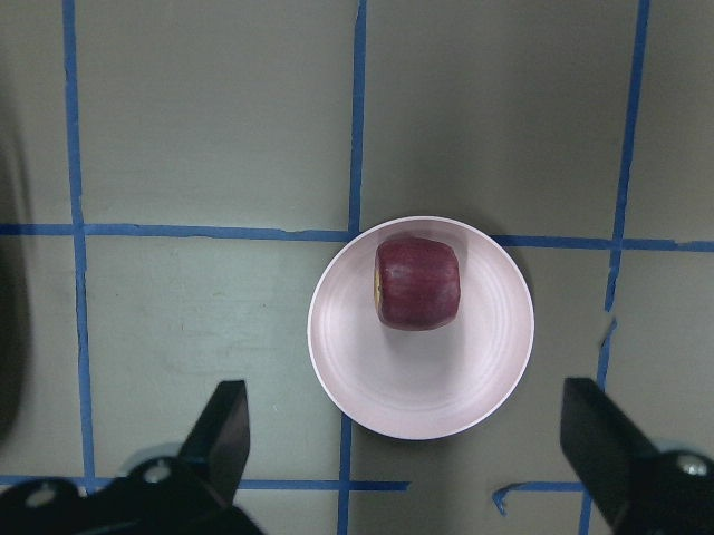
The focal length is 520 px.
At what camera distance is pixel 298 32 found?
43.4 centimetres

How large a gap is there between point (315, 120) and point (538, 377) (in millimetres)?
311

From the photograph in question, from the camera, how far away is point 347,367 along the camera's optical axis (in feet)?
1.56

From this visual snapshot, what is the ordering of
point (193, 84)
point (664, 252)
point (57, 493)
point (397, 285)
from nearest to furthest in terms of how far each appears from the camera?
point (57, 493)
point (397, 285)
point (193, 84)
point (664, 252)

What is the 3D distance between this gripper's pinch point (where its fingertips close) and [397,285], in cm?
23.8

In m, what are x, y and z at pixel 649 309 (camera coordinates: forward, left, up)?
(0.484, -0.264, -0.041)

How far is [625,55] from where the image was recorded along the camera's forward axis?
0.45 meters

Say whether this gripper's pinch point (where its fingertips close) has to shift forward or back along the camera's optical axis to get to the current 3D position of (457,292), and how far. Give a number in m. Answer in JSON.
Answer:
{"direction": "forward", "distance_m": 0.245}

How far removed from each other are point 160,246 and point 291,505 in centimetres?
27.4

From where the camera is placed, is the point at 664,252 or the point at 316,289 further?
the point at 664,252

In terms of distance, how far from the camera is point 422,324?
40.9cm

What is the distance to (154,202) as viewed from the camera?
1.478ft

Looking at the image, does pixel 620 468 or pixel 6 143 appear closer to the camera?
pixel 620 468

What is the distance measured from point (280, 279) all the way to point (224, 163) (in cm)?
11.1

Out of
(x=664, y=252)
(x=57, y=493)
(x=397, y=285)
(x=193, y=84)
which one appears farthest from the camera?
(x=664, y=252)

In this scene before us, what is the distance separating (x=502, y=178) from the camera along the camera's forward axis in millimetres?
460

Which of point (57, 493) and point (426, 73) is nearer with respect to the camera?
point (57, 493)

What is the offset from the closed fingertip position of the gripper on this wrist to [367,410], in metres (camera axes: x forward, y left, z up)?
(0.316, 0.010, -0.094)

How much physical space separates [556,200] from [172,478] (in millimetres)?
433

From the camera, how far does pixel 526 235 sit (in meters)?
0.47

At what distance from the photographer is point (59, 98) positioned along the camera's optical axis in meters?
0.43

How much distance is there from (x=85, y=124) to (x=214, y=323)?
0.20 metres

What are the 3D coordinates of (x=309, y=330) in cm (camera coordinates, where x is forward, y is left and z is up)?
(44.5, 4.8, -5.6)

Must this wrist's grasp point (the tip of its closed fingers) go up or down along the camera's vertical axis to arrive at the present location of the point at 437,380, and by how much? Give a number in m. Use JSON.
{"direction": "down", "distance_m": 0.068}

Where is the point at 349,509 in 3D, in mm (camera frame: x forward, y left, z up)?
(505, 16, -237)

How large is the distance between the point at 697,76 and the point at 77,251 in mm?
562

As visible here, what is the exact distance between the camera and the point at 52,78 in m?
0.43
